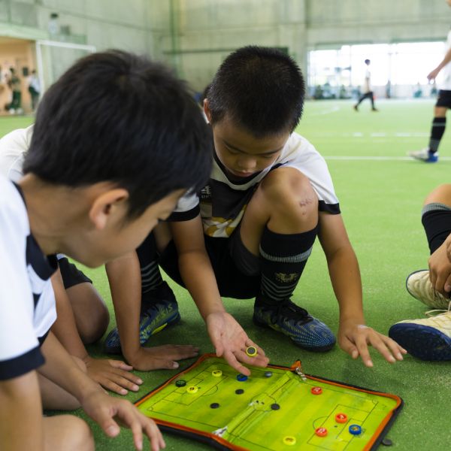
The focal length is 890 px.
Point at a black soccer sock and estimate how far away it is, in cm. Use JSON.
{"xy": [283, 263], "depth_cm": 184.4}
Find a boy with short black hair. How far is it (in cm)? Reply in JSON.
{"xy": [263, 217], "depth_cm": 181.7}
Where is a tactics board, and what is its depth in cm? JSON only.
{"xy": [268, 408], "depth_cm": 160.6}
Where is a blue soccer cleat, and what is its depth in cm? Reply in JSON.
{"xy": [294, 325], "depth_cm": 188.2}
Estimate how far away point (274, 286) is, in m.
1.909
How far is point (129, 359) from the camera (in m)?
1.781
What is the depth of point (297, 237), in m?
1.801
